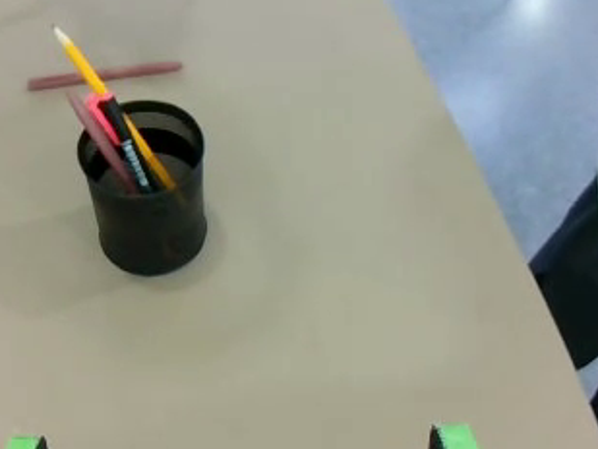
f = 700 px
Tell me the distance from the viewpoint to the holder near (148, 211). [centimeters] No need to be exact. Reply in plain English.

From the lens, the holder near (148, 211) is about 44 cm away.

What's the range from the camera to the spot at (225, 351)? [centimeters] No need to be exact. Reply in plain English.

From where the picture was taken, the spot at (225, 351) is about 47 cm away.

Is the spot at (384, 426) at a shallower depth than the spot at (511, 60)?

yes

